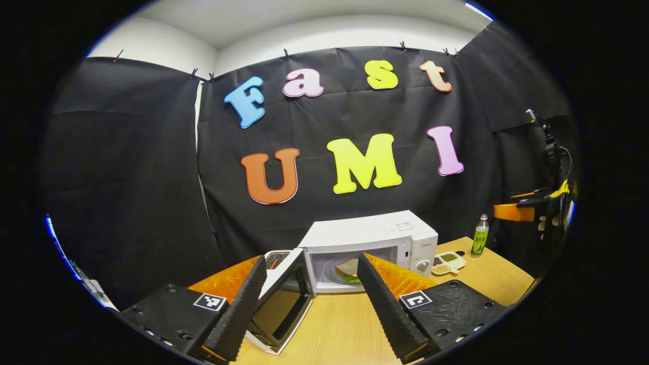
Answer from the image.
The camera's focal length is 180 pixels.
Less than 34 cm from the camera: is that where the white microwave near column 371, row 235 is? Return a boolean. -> False
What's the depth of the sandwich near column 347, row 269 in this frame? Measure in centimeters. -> 56.2 cm.
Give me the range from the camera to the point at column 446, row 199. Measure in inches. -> 31.1 in.
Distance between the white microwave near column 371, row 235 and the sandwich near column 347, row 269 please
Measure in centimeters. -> 19.9 cm.
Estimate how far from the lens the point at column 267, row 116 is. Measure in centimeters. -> 85.5 cm.
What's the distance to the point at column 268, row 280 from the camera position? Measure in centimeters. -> 32.1 cm.
